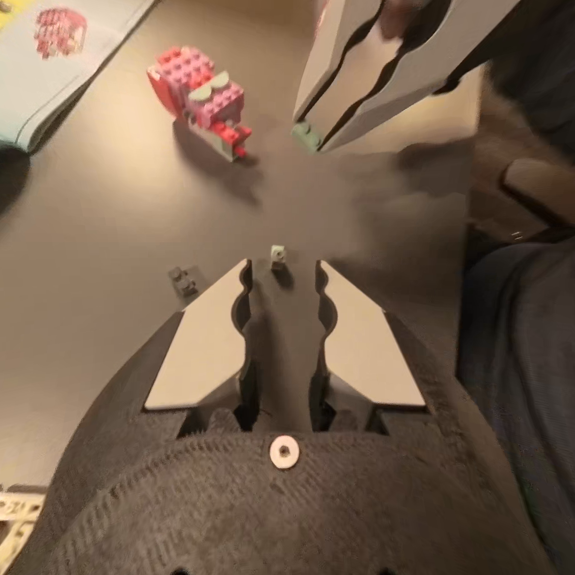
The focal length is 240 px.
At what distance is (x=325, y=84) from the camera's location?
0.114 metres

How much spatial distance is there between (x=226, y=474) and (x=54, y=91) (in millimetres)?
252

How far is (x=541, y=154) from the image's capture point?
1.304 meters

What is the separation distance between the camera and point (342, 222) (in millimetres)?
184

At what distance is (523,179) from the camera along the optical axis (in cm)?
34.5

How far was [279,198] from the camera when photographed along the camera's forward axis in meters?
0.179

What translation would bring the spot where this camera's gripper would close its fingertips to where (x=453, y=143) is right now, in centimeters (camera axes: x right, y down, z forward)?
(15.9, -12.3, 8.0)

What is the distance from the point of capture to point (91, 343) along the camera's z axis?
0.430ft

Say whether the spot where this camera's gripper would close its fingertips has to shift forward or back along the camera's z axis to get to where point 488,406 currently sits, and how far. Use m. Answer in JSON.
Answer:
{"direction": "forward", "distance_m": 0.027}

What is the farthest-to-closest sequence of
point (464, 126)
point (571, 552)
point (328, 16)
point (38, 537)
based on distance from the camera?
point (464, 126) → point (571, 552) → point (328, 16) → point (38, 537)

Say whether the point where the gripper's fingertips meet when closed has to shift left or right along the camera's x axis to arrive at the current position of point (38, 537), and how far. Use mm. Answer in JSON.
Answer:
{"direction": "left", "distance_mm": 43}

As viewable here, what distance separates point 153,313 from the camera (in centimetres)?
14.1

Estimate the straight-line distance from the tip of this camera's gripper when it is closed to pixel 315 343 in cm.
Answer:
5.4

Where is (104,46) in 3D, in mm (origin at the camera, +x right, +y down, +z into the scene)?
(-139, -183, 183)

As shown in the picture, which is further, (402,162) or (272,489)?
(402,162)

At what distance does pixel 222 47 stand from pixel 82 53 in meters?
0.106

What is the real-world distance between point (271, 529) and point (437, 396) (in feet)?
0.166

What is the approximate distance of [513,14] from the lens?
105mm

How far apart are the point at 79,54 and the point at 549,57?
0.346 meters

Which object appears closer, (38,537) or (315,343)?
(38,537)

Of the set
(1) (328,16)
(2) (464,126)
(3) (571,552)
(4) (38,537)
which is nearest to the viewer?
(4) (38,537)

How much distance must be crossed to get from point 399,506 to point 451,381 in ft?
0.129

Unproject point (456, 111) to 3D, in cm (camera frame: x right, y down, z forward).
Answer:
(17.3, -18.0, 24.6)

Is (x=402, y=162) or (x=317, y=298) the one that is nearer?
(x=317, y=298)

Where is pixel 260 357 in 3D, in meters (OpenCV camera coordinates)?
(-0.016, 0.042, 0.146)

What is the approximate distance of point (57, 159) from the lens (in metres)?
0.154
